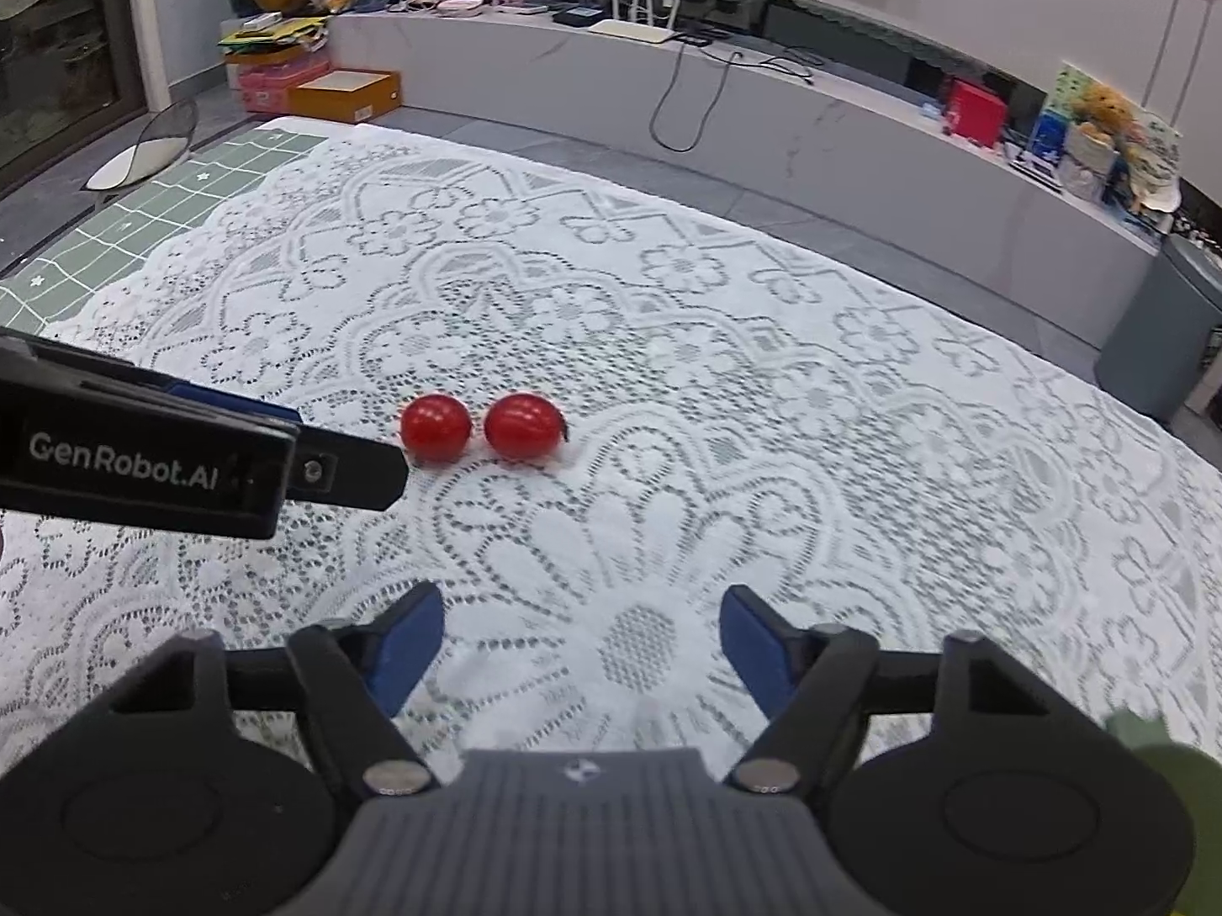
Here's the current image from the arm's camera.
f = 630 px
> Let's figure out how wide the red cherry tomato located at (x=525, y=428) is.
3.3 centimetres
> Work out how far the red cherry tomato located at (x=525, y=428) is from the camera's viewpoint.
27.6 centimetres
